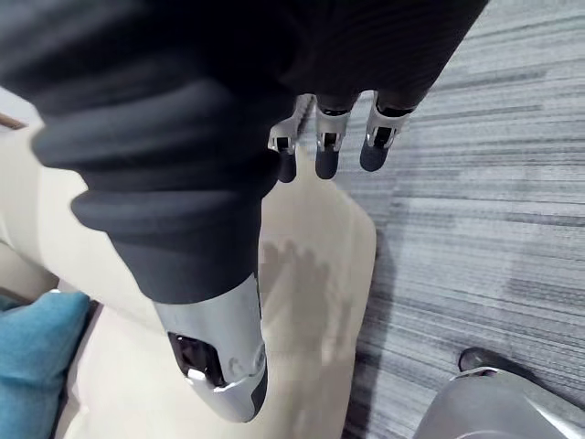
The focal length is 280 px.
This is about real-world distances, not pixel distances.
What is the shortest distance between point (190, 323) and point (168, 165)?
39 mm

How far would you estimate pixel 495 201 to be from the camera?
53.1 centimetres

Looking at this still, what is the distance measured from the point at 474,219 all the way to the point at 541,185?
0.122 meters

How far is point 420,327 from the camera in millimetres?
542

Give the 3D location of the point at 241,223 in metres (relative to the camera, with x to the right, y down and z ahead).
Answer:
(-0.010, -0.001, 0.063)

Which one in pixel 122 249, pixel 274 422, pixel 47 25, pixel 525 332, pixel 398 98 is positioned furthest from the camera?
pixel 525 332

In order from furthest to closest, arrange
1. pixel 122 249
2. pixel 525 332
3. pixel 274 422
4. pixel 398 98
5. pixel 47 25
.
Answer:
1. pixel 525 332
2. pixel 274 422
3. pixel 398 98
4. pixel 122 249
5. pixel 47 25

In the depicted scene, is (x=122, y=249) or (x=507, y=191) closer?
(x=122, y=249)

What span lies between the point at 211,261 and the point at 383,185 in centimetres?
65.1

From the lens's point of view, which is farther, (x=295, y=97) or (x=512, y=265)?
(x=512, y=265)

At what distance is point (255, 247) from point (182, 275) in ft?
0.064

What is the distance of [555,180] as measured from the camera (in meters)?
0.494

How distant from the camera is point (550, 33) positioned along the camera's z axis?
0.560 m

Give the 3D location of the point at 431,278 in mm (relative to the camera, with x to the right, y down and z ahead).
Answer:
(294, 97, 554)

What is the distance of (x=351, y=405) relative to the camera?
22.36 inches

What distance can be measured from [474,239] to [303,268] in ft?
1.216

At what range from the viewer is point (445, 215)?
22.45 inches

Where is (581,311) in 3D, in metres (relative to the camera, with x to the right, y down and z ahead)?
(0.478, 0.131, 0.433)

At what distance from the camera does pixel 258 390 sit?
8.5 centimetres

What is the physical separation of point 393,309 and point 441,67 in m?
0.571

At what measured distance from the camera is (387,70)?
2.66 inches

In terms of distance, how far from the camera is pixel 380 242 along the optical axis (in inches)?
24.50

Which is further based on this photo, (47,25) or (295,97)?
(295,97)
